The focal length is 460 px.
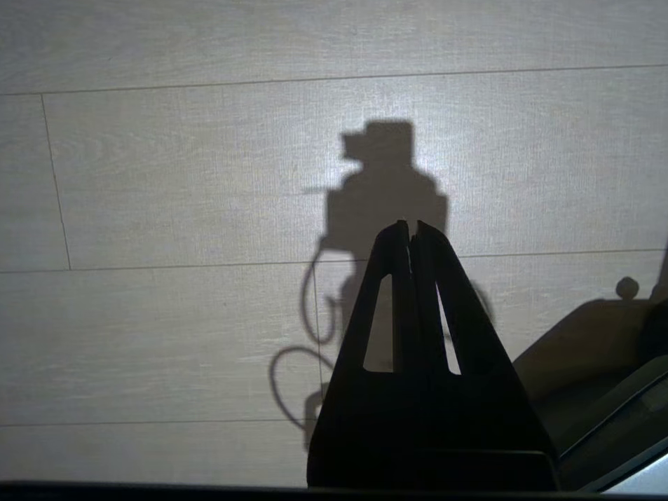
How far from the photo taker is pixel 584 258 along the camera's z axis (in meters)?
0.494

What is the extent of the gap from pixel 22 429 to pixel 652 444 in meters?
0.696

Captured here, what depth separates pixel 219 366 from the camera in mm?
559

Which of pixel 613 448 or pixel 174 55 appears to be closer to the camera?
pixel 613 448

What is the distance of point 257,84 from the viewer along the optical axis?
496 mm

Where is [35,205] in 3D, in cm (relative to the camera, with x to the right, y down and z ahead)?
(-34.1, -5.1, 54.7)

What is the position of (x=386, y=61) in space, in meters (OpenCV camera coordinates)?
(0.056, -0.200, 0.478)

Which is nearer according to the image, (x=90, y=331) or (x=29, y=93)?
(x=29, y=93)

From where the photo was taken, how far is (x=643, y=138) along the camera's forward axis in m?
0.465

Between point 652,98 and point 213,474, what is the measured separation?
0.678 meters

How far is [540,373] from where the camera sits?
0.520m

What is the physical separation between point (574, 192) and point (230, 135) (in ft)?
1.256

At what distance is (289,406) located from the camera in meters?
0.559

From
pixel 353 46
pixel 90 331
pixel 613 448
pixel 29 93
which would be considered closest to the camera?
pixel 613 448

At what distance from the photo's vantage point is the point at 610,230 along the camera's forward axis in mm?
485

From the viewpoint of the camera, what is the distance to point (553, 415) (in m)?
0.486

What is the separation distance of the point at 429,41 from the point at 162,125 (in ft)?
0.988
